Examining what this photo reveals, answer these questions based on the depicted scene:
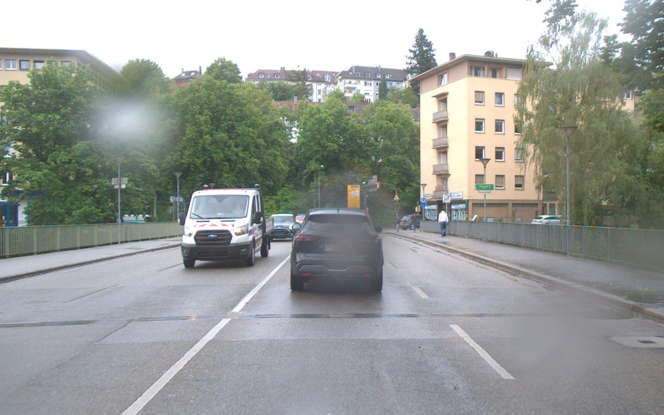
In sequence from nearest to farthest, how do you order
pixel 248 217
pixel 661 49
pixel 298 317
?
pixel 298 317
pixel 661 49
pixel 248 217

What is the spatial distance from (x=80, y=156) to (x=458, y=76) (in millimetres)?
39644

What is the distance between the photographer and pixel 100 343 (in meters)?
7.88

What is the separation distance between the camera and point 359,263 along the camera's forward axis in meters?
11.8

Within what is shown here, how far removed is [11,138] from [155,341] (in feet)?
165

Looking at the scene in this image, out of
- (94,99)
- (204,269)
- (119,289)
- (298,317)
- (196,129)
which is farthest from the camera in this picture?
(196,129)

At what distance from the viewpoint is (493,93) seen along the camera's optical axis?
2734 inches

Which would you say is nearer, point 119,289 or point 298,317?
point 298,317

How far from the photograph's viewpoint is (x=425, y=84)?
77712 mm

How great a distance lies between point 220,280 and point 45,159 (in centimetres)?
4701

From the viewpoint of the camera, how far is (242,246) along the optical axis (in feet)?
60.0

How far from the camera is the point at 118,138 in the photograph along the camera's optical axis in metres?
55.1

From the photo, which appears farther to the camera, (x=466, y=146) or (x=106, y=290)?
(x=466, y=146)

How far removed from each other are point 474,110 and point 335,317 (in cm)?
6190

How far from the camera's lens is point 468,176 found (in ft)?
224

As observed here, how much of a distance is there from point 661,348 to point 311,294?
6.11 metres

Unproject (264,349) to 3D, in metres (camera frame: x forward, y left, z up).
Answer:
(7.24, 0.75, -1.52)

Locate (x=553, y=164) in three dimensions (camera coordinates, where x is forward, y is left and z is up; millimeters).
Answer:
(53665, -18677, 3470)

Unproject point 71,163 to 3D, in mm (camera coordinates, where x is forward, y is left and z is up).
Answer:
(53977, 21487, 3471)

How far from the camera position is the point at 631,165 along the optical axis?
56.0 meters

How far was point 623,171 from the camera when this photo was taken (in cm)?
5205

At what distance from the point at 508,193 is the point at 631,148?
1537cm

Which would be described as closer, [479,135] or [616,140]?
[616,140]
